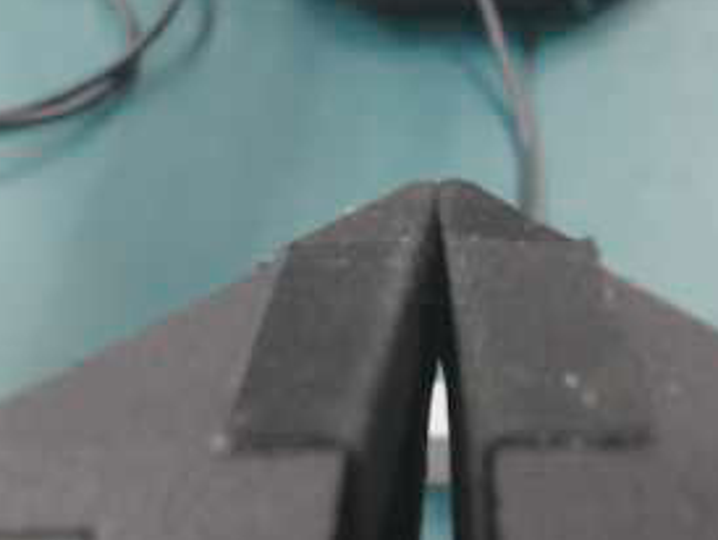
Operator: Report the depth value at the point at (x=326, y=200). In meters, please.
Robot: 0.705 m
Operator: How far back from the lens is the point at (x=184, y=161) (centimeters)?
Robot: 72.6 cm
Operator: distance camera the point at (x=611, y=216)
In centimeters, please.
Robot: 70.1 cm
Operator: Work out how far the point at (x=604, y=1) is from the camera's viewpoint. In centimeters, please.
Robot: 87.7 cm
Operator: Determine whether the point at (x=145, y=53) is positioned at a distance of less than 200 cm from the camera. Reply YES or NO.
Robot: YES
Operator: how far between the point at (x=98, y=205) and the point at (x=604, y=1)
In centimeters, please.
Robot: 31.7 cm
